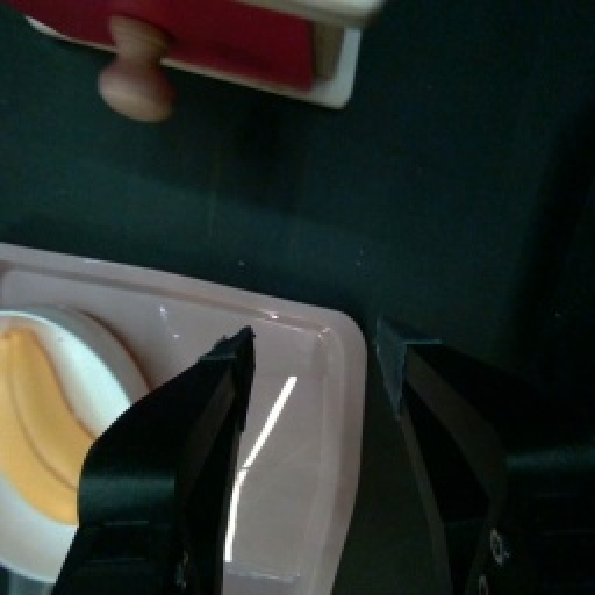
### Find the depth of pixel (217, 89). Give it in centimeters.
23.6 centimeters from the camera.

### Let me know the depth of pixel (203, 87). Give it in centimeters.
Somewhere near 23.6 centimeters.

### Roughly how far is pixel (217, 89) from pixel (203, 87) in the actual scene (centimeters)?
That's roughly 0.9 centimeters.

